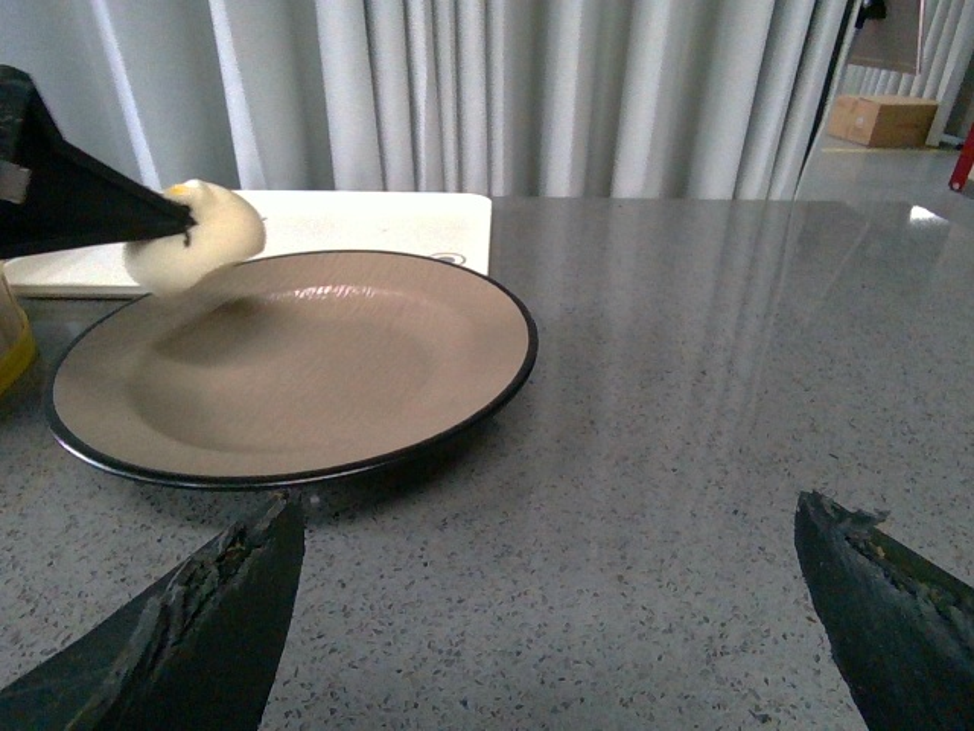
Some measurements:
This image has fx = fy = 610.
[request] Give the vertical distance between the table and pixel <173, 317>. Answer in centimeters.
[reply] 4
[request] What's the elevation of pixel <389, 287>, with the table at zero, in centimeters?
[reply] 4
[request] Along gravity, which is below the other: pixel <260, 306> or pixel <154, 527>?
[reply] pixel <154, 527>
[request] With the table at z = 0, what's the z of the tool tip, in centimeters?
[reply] 11
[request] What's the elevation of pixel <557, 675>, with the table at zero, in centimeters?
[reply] 0
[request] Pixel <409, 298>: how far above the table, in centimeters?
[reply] 4
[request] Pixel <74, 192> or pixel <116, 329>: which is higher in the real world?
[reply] pixel <74, 192>
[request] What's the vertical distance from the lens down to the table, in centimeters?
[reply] 18
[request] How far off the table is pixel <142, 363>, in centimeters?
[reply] 4
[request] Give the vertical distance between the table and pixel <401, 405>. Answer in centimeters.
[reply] 2
